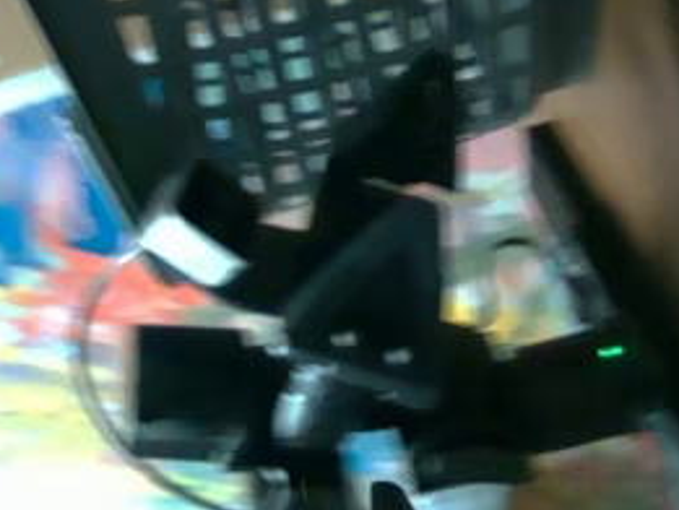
Measured from the camera, is the point at <24, 120> farther than the point at <430, 336>? -> Yes
Given the point at <287, 469> and the point at <76, 469>, return the one closer to the camera. Tell me briefly. -> That would be the point at <287, 469>.
Say whether the point at <607, 461> is located less than 1.2 meters from the camera that shot this. -> No
Depth reading at the point at <305, 446>? I need it in m. Tell me briefly. -> Roughly 0.44 meters from the viewpoint.
Distance from the point at <607, 461> to the point at <76, 469>? I need it in m. Tell me briefly. -> Estimated: 0.94 meters.
I need to know if the point at <677, 506> is closer than 0.2 meters to the camera. -> No
